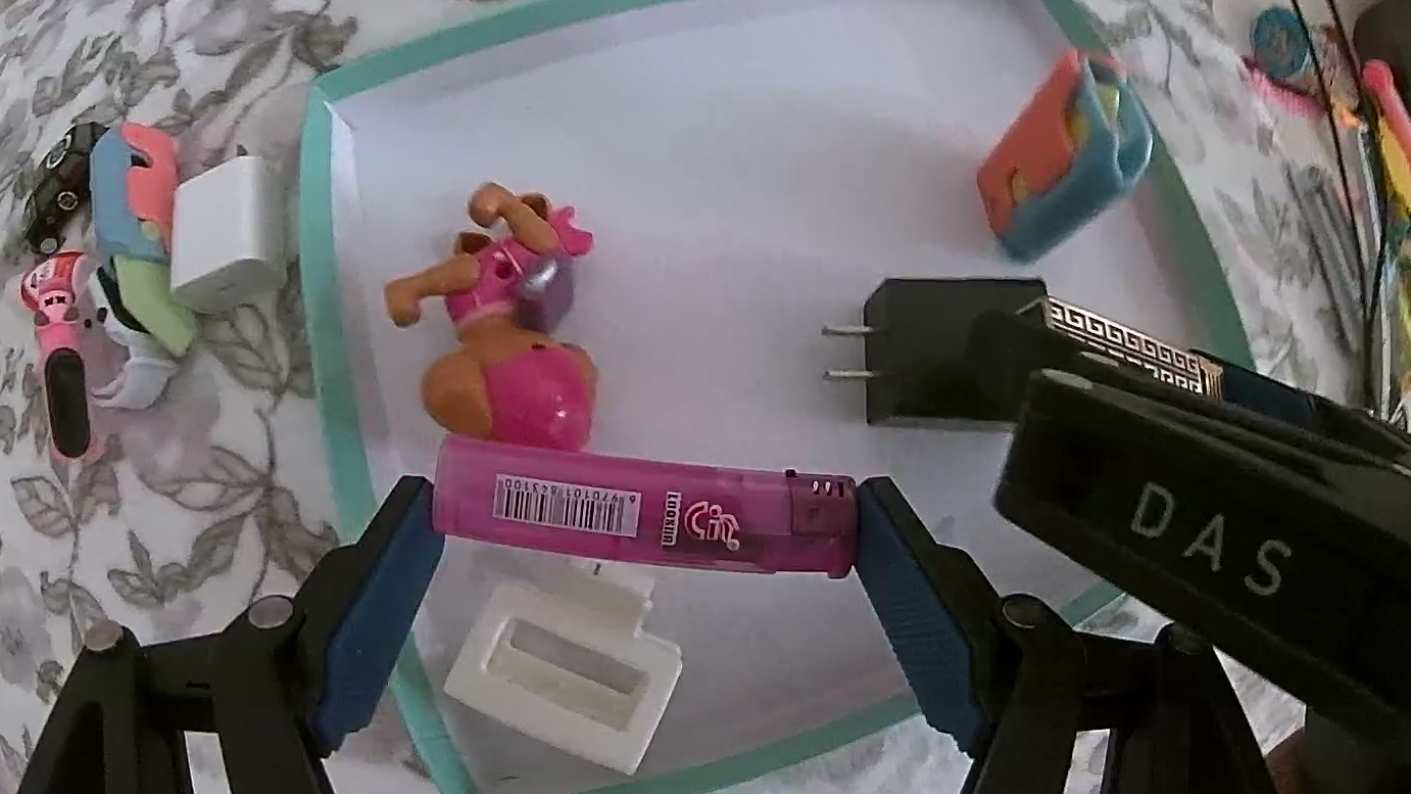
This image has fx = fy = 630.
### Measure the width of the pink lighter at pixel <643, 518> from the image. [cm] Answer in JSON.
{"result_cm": 1.9}

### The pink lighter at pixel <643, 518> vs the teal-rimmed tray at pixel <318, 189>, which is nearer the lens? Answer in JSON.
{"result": "pink lighter"}

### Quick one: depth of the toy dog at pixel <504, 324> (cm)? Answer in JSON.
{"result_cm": 15.8}

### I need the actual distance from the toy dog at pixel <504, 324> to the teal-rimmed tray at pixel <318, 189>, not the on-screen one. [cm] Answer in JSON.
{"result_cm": 7.9}

